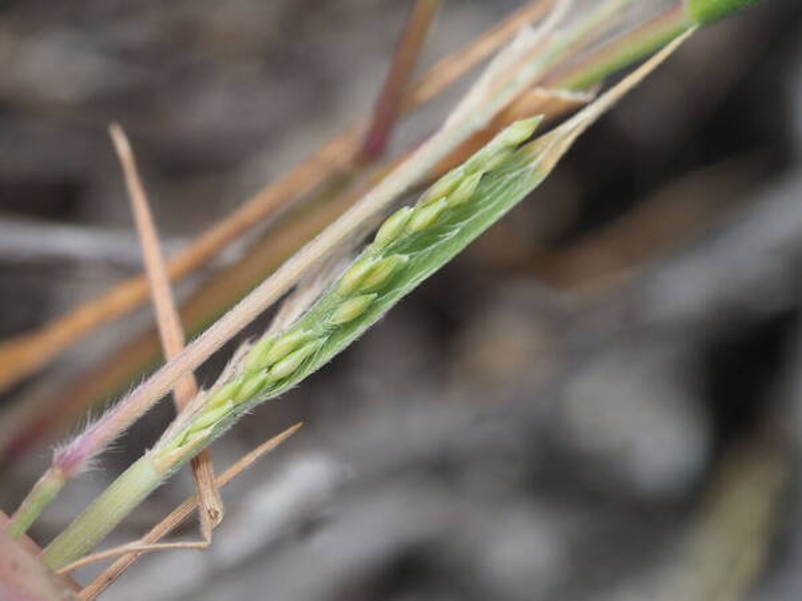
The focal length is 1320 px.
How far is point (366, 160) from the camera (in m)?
0.088
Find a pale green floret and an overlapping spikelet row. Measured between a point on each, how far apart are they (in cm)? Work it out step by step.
Pale green floret: at (443, 186), depth ≈ 6.0 cm
Overlapping spikelet row: at (346, 294), depth ≈ 6.1 cm
Difference across the image ≈ 0.7 cm
Depth difference = 6.1 - 6.0 = 0.1 cm
Distance = √(difference across the image² + depth difference²) = √(0.7² + 0.1²) = 0.7 cm
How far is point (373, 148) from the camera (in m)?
0.087
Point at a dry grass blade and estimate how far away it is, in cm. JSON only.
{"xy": [166, 323], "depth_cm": 7.5}
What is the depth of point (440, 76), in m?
0.087
